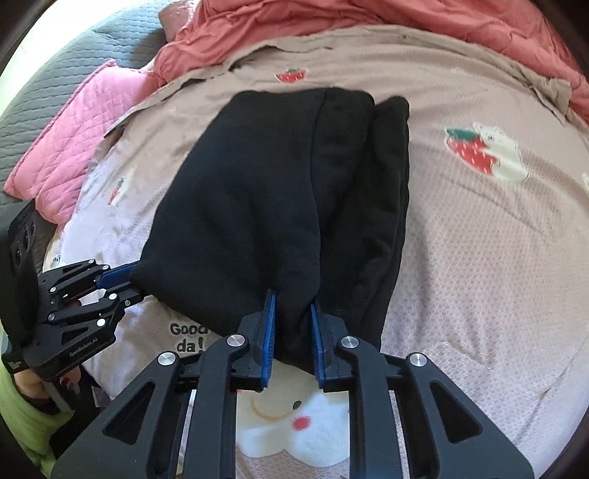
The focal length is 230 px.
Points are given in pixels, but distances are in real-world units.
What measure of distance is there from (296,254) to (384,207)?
6.5 cm

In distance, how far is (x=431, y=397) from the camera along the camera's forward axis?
0.046 meters

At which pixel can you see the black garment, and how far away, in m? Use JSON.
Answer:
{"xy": [265, 192], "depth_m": 0.139}

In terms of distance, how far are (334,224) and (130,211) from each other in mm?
323

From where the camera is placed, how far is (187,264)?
0.467 feet

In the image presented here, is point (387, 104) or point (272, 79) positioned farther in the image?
point (272, 79)

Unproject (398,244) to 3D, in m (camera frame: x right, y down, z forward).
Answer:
(0.068, 0.001, 0.133)

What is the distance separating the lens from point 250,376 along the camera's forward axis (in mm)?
63

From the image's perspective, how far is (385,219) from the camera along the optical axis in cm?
12.9

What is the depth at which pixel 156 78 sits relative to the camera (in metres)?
0.559

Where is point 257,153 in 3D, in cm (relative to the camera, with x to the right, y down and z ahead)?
(-2.6, -6.6, 15.7)

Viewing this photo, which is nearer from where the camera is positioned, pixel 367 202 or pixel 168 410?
pixel 168 410

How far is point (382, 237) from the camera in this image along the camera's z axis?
0.413ft

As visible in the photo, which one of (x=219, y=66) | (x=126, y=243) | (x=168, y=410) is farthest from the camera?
(x=219, y=66)

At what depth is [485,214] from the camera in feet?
0.437

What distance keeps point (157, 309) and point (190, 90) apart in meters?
0.519

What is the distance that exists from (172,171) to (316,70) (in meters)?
0.272

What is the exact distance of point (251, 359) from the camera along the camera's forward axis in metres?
0.071

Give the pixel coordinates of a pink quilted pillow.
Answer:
(70,147)
